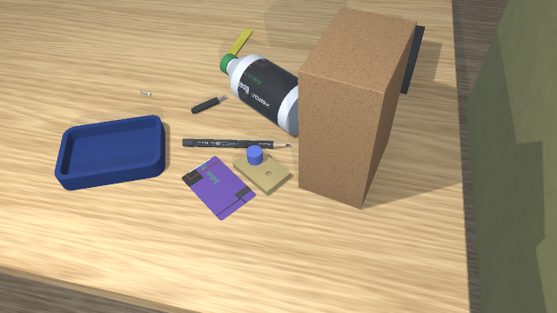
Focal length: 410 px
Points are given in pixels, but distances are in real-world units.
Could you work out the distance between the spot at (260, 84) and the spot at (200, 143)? 11 centimeters
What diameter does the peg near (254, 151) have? 2 centimeters
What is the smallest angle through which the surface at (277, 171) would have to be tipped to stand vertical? 90°
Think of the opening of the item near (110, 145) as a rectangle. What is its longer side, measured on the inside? 12 centimeters
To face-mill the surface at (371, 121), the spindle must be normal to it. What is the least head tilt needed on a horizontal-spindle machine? 0°
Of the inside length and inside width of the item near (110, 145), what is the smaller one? 8 centimeters
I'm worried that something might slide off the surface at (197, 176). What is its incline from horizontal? 0°
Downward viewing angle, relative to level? 50°
